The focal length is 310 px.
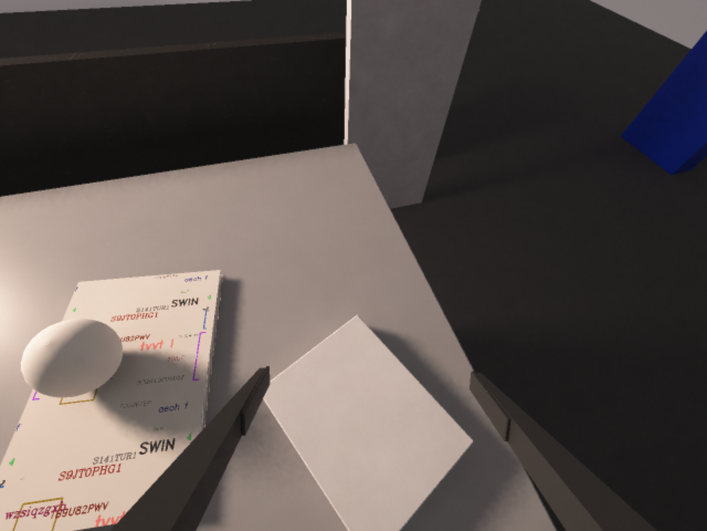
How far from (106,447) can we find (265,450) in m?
0.114

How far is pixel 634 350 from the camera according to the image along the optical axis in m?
1.282

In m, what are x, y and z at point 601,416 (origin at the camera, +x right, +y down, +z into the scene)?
(0.898, 0.546, 1.131)

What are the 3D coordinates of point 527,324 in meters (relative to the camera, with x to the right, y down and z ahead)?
(0.740, 0.251, 1.328)

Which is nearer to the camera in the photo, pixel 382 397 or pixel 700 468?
pixel 382 397

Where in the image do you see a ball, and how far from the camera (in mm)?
(72,357), 213 mm

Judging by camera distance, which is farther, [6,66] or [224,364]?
[6,66]

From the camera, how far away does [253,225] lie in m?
0.367

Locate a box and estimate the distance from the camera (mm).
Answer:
[366,428], 232 mm

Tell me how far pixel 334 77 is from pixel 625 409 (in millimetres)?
1475

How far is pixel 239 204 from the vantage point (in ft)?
1.264

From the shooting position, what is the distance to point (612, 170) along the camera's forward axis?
1957 millimetres

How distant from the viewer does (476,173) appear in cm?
189.1

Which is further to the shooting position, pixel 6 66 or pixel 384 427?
pixel 6 66

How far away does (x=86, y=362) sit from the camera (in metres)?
0.218

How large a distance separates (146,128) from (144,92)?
0.054m

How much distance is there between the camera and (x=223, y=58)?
41.4cm

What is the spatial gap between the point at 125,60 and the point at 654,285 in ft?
6.706

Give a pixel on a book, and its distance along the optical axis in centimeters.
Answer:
(123, 418), 23.8 centimeters

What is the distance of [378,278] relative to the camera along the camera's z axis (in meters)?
0.332
